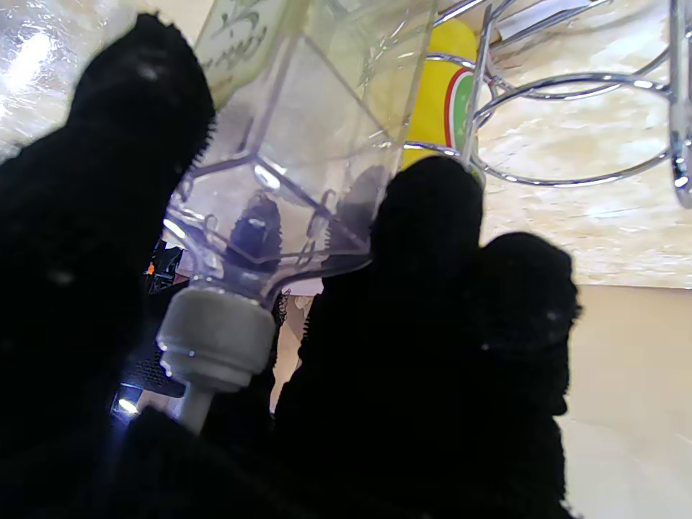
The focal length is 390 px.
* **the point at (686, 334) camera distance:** 426 millimetres
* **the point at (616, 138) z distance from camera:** 236 millimetres
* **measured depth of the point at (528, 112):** 228 millimetres
